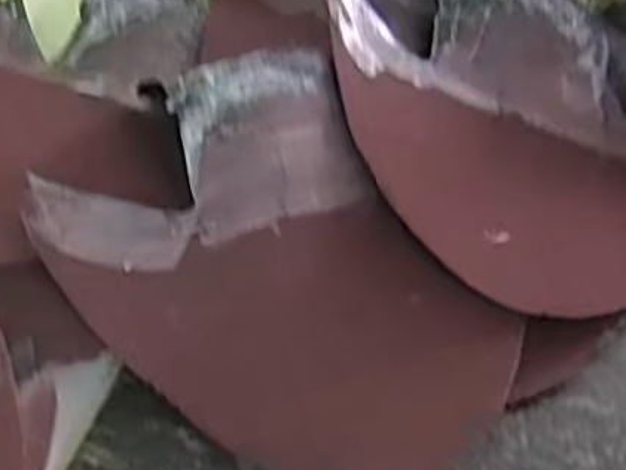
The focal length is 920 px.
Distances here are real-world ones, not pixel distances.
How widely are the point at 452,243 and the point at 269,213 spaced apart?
78 millimetres

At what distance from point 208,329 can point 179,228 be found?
0.044m

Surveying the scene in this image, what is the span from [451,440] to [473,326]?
0.048 metres

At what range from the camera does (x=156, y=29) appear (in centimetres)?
47.9

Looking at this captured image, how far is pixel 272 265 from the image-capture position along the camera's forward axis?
38.2 centimetres

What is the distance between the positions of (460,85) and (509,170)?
5.2cm

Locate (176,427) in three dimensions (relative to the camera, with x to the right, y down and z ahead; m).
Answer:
(-0.052, 0.074, 0.354)

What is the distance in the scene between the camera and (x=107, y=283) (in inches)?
14.32

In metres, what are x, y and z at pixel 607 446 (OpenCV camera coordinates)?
(0.115, 0.083, 0.362)

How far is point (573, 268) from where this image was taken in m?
0.404

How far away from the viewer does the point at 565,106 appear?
46.1 cm

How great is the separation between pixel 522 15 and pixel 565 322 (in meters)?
0.167

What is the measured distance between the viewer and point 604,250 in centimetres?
41.7

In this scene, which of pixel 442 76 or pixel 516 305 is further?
pixel 442 76

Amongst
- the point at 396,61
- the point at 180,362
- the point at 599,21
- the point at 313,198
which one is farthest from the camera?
the point at 599,21

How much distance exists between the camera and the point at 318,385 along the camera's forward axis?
36.2 cm

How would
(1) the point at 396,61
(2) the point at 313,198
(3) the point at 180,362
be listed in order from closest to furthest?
(3) the point at 180,362 < (2) the point at 313,198 < (1) the point at 396,61

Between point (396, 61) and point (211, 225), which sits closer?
point (211, 225)

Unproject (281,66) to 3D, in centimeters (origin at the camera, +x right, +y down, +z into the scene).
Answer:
(-1.4, -7.4, 40.4)

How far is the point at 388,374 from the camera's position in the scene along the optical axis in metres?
0.366

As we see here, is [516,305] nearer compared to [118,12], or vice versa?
[516,305]

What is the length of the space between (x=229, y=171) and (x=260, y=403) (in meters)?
0.098

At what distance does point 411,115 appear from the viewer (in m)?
0.428
